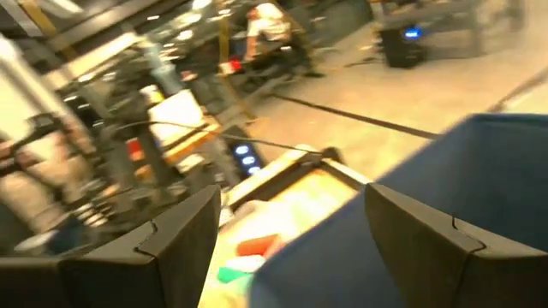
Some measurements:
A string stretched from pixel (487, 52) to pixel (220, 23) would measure 321.4 cm.
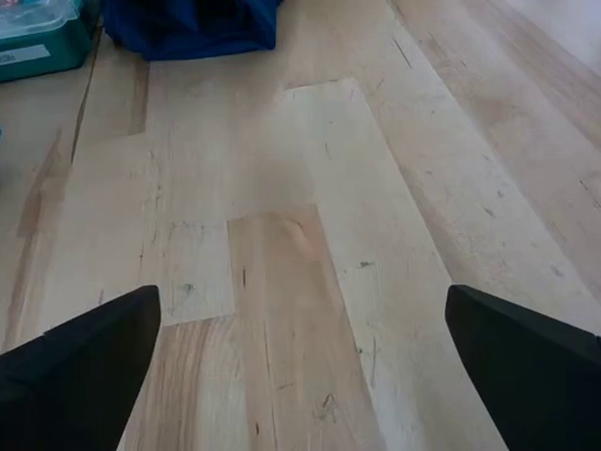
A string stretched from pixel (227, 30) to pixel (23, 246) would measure 18.8 cm.
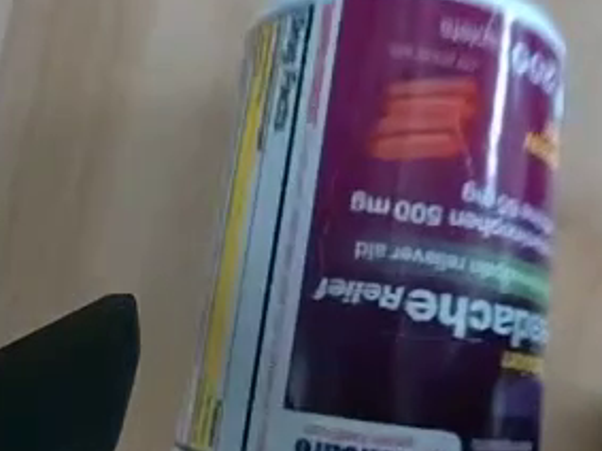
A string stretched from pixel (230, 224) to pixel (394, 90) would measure 3.2 cm.
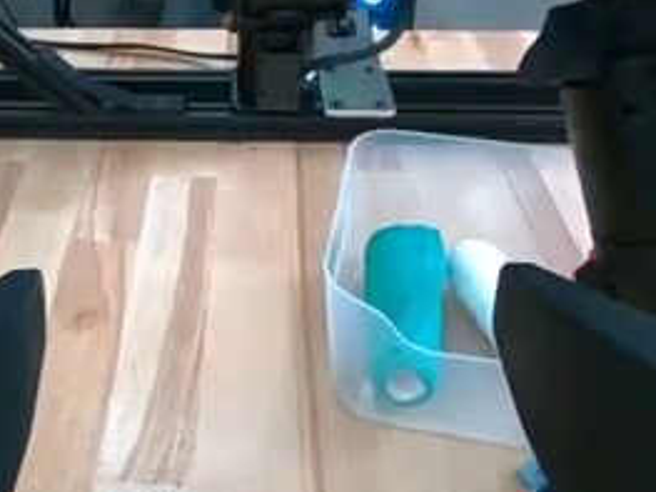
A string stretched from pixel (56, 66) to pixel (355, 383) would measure 31.4 cm.
